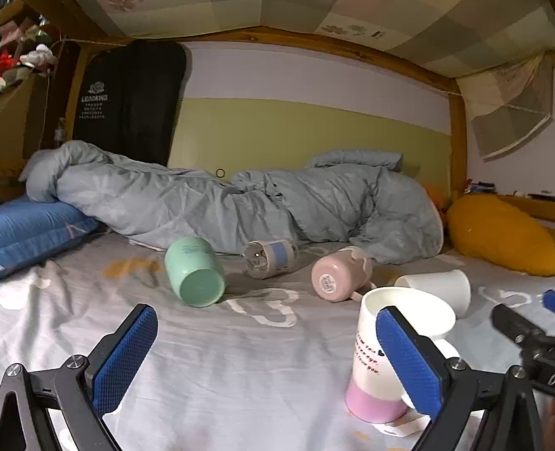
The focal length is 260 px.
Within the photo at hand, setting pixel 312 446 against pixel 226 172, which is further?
pixel 226 172

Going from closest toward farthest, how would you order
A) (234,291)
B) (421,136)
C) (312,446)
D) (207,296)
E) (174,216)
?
1. (312,446)
2. (207,296)
3. (234,291)
4. (174,216)
5. (421,136)

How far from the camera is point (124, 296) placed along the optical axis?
0.320 metres

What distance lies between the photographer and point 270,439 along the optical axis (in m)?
0.141

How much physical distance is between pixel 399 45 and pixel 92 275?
131.7 centimetres

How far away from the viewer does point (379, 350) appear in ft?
0.489

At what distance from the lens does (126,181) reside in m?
0.596

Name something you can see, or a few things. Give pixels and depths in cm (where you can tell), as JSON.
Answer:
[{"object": "mug", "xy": [380, 357]}, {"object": "sheet", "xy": [245, 371], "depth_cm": 22.2}]

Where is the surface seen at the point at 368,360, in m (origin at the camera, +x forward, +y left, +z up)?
(0.157, -0.065, -0.094)

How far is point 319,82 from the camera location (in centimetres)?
105.1

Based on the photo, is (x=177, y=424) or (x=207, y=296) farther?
(x=207, y=296)

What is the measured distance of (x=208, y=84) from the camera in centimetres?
98.6

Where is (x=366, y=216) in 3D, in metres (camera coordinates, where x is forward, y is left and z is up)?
(0.904, -0.325, 0.032)

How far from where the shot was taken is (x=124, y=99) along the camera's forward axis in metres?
0.868

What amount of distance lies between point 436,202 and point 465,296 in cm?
76.6

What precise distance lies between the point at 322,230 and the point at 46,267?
0.737 m

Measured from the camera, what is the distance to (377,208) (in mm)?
909

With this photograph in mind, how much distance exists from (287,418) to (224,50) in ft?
4.137
